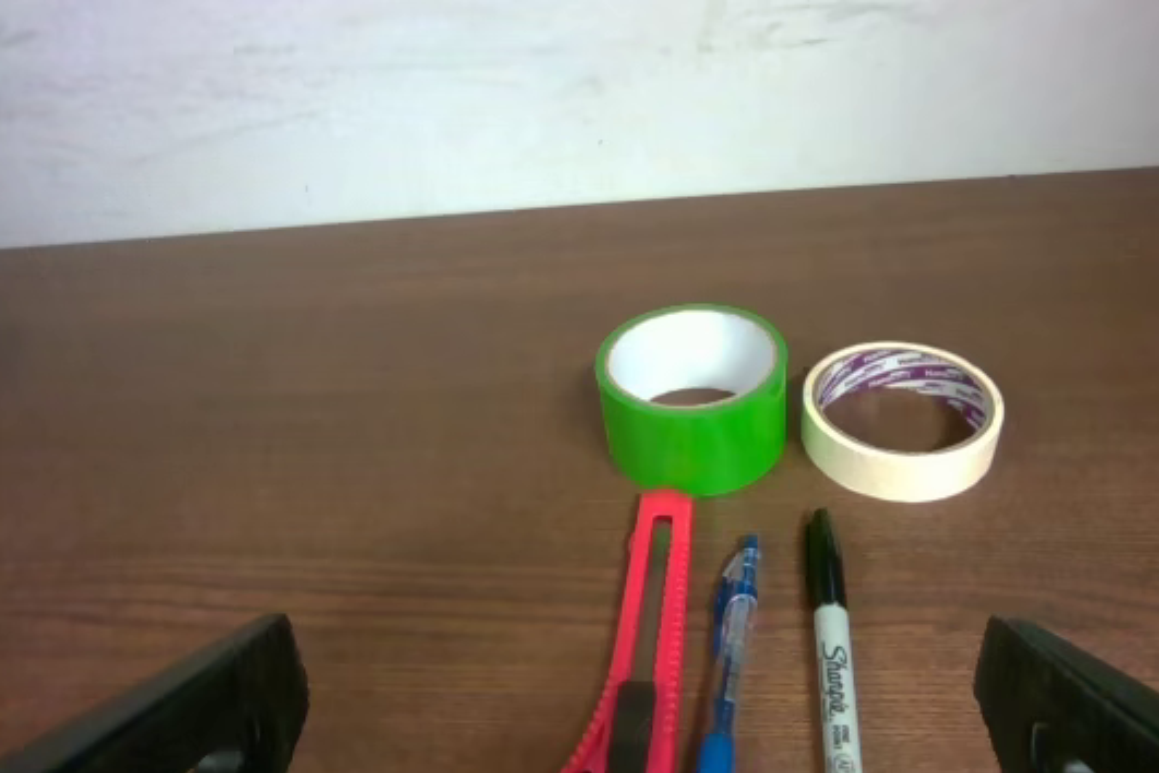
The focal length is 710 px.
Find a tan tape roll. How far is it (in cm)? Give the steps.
Location: (893, 477)
Endpoints: (802, 422), (1000, 422)
Span in the image = 1000 - 802 = 198 px
True span: about 8.7 cm
Distance = focal length * true span / span in the image = 710 * 8.7 / 198 = 31.2 cm
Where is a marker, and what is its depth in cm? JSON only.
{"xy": [823, 555], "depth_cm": 28.6}
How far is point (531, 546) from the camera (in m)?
0.318
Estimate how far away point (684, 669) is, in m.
0.263
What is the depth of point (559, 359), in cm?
43.3
